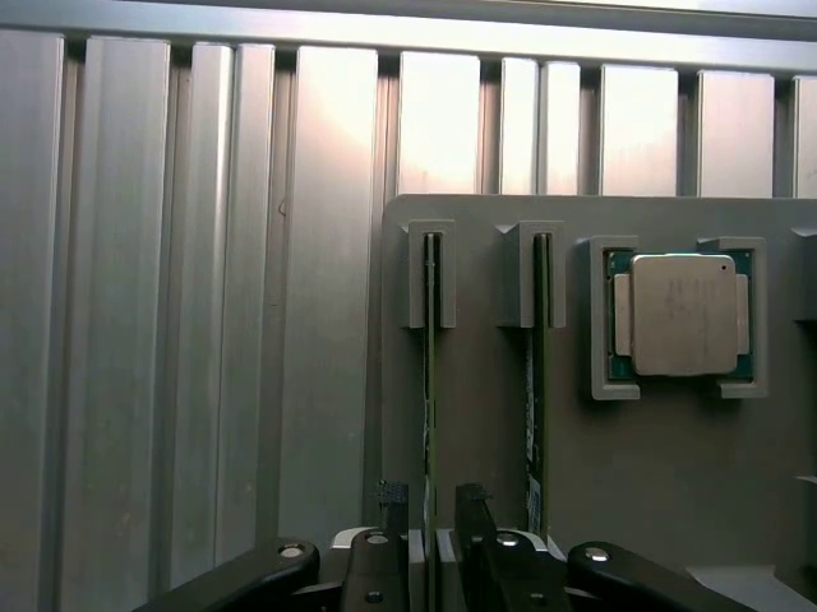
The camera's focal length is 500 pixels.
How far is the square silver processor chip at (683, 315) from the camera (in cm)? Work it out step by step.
True span ~ 4.2 cm
Edges: (682, 254), (685, 375)
Span in the image = sqrt((685 - 682)**2 + (375 - 254)**2) = 121 px
Distance = focal length * true span / span in the image = 500 * 4.2 / 121 = 17.4 cm
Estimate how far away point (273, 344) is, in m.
0.190
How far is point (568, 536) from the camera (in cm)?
18.5
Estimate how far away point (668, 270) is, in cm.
17.5
